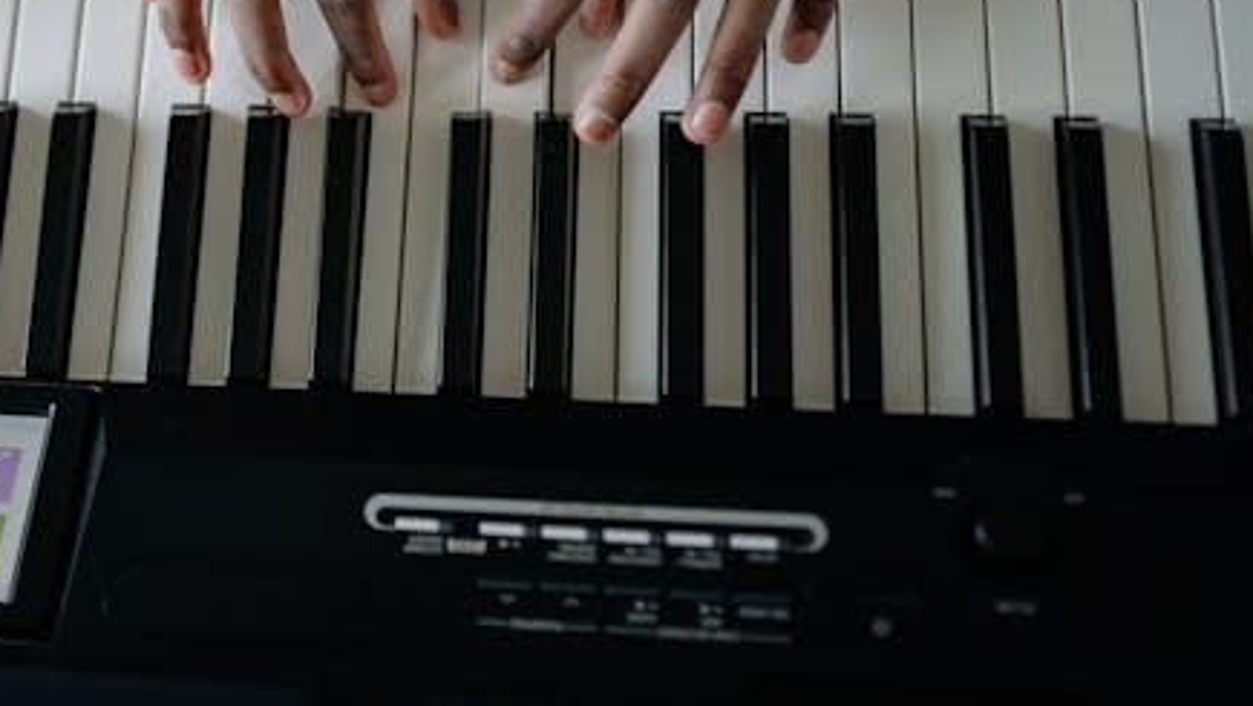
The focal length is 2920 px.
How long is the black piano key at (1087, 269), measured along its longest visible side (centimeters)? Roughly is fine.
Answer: I'd guess 9 centimeters.
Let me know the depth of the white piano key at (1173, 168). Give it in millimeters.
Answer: It's 890 millimeters away.
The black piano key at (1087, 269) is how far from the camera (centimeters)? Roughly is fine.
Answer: I'd estimate 88 centimeters.
